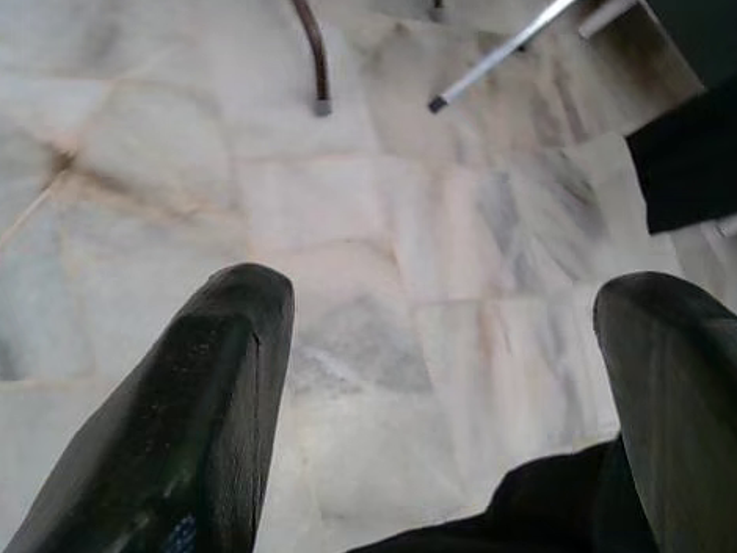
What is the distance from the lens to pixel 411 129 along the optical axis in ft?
3.69

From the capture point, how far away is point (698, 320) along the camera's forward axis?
75mm

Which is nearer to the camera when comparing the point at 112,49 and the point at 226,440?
the point at 226,440

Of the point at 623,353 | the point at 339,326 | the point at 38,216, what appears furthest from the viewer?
the point at 339,326

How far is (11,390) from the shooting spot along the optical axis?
2.125ft

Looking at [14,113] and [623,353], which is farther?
[14,113]

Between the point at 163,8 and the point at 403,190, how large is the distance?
1.479ft

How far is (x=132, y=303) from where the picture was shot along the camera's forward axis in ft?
2.45

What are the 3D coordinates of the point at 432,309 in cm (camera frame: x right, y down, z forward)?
(10.2, 5.3, 100.8)

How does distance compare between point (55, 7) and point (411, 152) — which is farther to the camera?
point (411, 152)

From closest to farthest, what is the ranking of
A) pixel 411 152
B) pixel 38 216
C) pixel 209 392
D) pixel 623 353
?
pixel 209 392
pixel 623 353
pixel 38 216
pixel 411 152

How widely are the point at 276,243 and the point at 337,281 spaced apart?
0.10 metres

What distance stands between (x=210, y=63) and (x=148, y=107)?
4.98 inches

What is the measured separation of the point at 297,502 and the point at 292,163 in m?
0.47

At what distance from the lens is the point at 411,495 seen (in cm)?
87.5

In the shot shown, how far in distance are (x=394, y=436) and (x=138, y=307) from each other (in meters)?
0.38

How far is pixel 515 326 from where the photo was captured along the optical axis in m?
1.11

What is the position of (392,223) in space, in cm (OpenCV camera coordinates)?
(4.0, -8.6, 102.1)

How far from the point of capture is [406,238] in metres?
1.03

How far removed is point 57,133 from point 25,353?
0.27m

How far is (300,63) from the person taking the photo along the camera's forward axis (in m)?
1.01

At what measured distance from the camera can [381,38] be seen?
3.800ft

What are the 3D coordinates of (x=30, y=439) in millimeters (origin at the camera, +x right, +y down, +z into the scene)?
(-332, 160, 644)
